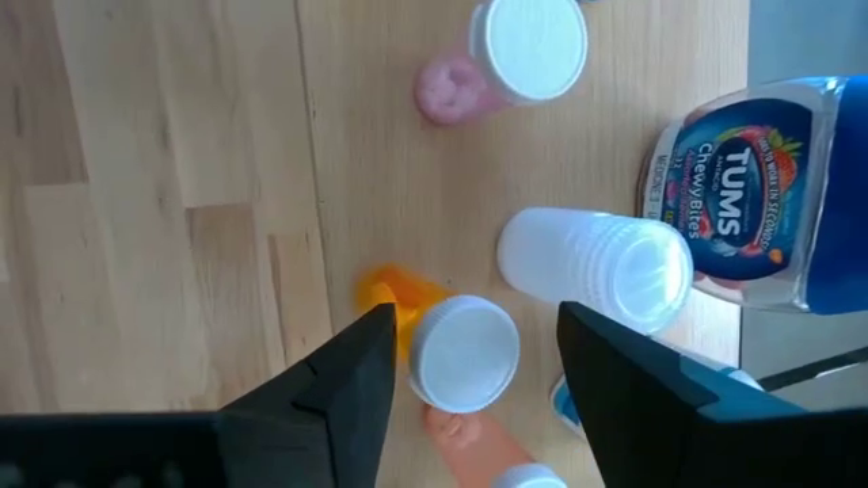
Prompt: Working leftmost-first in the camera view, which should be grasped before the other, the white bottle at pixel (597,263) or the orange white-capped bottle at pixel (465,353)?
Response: the orange white-capped bottle

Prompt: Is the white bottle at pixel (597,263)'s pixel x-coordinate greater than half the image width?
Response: yes

